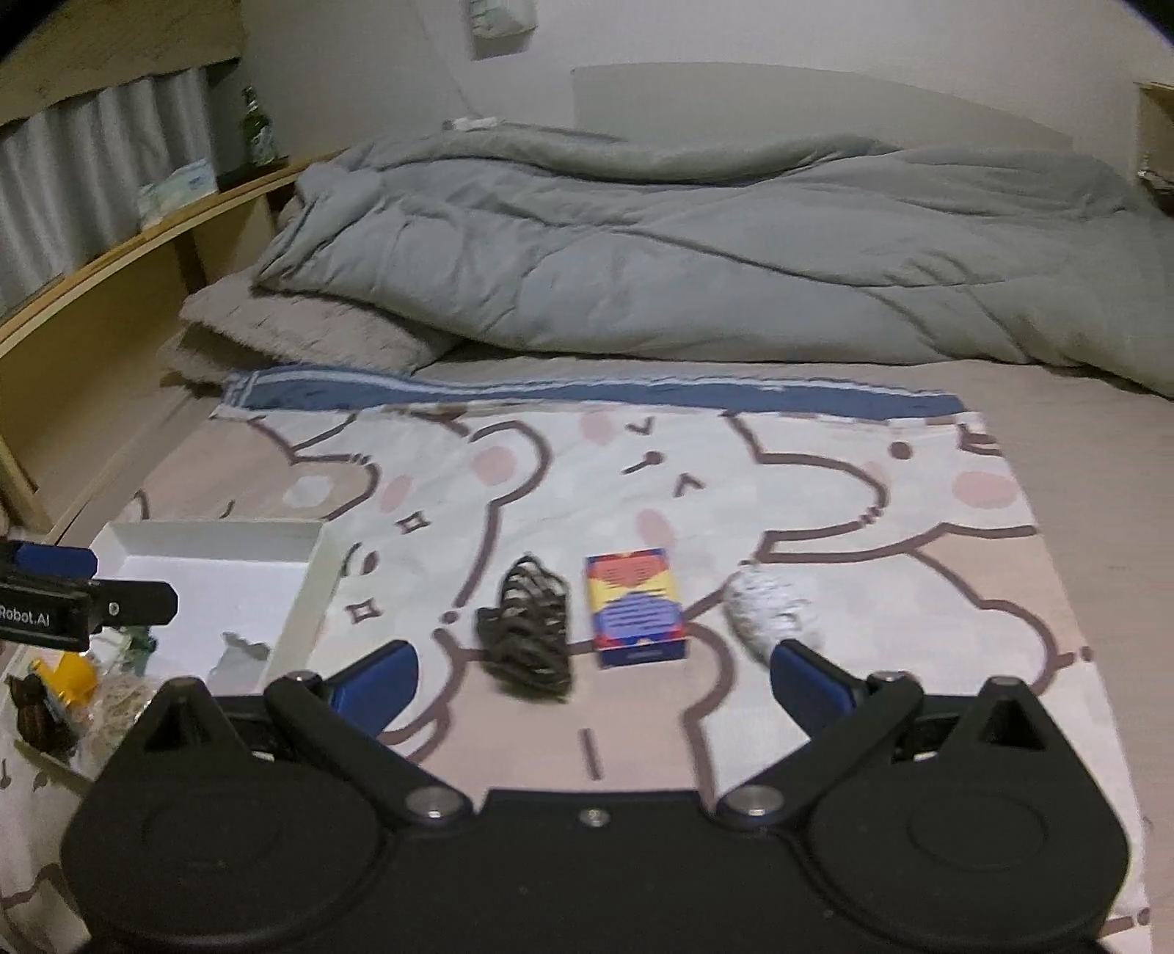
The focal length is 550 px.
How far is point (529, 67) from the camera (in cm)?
86.8
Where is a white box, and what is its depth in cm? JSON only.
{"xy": [221, 580], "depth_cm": 42.8}
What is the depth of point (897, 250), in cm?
58.2
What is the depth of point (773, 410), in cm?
51.7
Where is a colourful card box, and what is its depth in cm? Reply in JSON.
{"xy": [635, 610], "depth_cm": 36.5}
